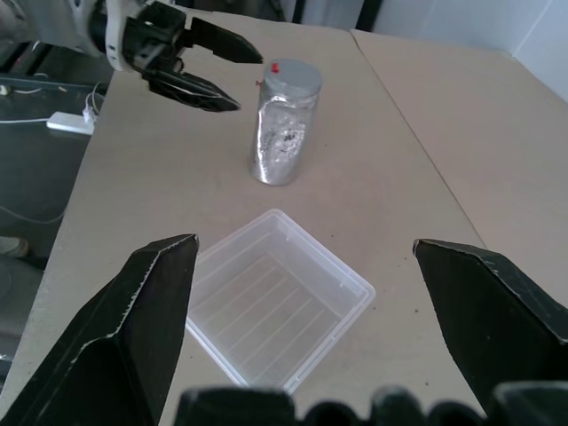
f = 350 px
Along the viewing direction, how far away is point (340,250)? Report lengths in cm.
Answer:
33.3 centimetres
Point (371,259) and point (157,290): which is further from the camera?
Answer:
Point (371,259)
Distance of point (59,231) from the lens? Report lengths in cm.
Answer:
28.3 centimetres
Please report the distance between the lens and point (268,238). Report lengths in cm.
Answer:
29.6 centimetres
